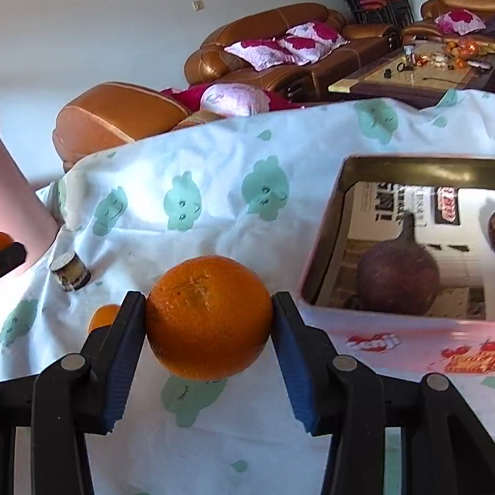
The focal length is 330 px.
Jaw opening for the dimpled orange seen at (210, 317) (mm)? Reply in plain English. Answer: Around 44 millimetres across.
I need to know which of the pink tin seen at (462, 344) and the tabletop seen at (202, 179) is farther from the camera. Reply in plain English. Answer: The farther one is the tabletop.
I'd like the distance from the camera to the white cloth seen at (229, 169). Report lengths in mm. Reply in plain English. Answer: The camera is 316 millimetres from the white cloth seen at (229, 169).
